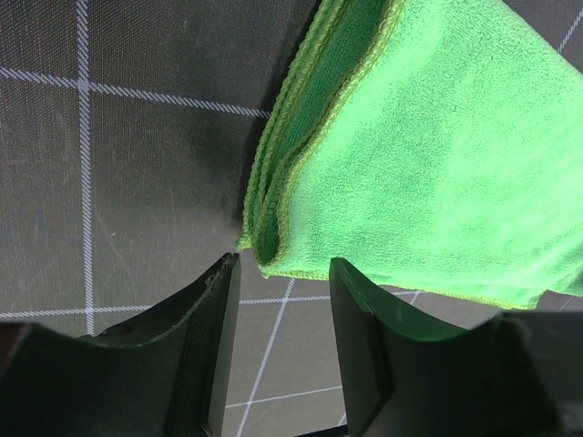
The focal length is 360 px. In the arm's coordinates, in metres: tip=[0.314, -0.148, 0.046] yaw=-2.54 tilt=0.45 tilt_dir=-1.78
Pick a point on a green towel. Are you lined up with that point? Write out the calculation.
Green towel: at (420, 157)
Where the gripper would land: (282, 260)
Error right in the image ≈ 0.071 m
Error up in the image ≈ 0.033 m
Image right, in the arm's axes = (cos(yaw), sin(yaw)) = (cos(-2.54), sin(-2.54)) = (-0.824, -0.566)
Image up, in the arm's axes = (-sin(yaw), cos(yaw)) = (0.566, -0.824)
Move = error right * image right + error up * image up = 0.071 * (-0.824, -0.566) + 0.033 * (0.566, -0.824) = (-0.040, -0.067) m
New position = tip + move = (0.314, -0.148) + (-0.040, -0.067) = (0.274, -0.215) m
Length of the move = sqrt((-0.040)^2 + (-0.067)^2) = 0.078 m
Lined up (within 0.02 m)? 0.078 >= 0.02, so no
